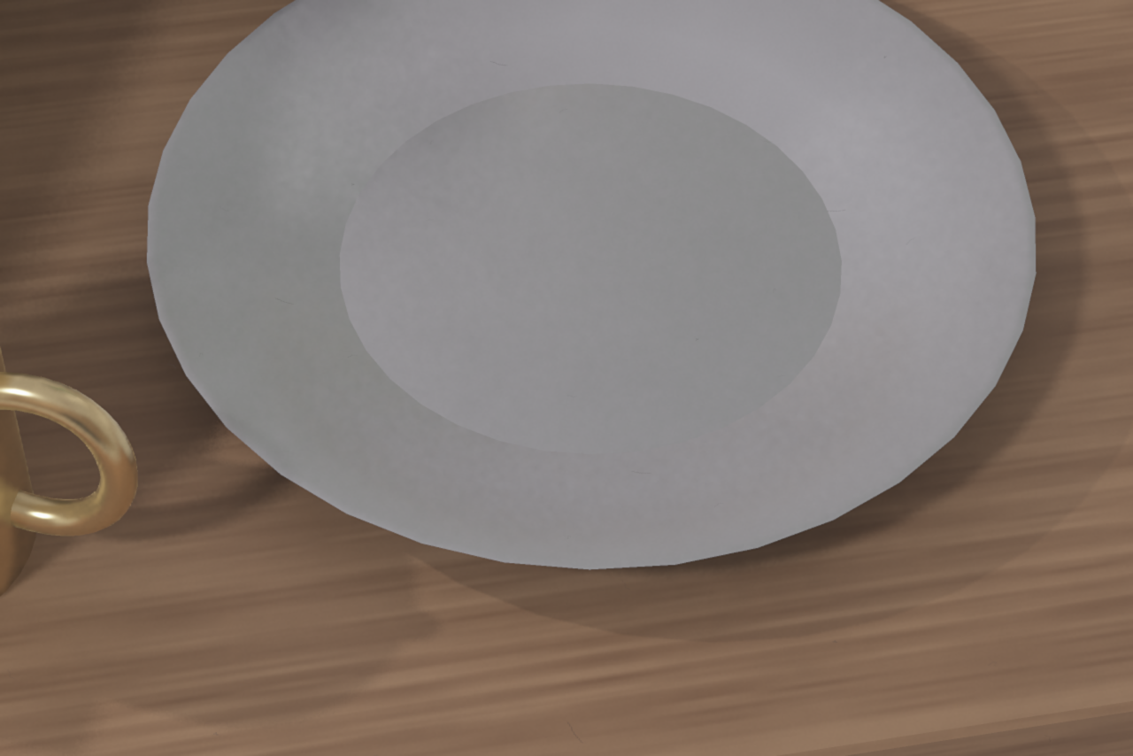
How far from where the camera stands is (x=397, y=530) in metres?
0.747

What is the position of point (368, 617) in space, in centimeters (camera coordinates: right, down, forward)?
(-5.4, 6.6, 75.9)

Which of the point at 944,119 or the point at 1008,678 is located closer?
the point at 1008,678

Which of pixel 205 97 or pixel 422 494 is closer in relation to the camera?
pixel 422 494

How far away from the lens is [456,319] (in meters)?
0.824

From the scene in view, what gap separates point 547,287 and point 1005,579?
0.165m

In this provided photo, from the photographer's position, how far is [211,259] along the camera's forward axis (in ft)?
2.690

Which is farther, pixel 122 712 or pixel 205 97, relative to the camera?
pixel 205 97

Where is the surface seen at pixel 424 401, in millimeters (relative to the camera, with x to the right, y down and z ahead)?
(-41, 7, 803)

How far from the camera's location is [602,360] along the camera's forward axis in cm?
81.4

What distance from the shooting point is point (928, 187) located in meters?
0.847

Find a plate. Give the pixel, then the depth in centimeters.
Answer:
(591, 265), 83.8 centimeters

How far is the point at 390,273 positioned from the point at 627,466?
10.3cm

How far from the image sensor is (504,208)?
85.3 cm

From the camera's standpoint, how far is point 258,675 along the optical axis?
746 mm

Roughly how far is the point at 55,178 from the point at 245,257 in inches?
3.13

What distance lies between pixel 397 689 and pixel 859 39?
0.273 metres

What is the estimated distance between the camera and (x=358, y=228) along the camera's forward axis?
0.847m
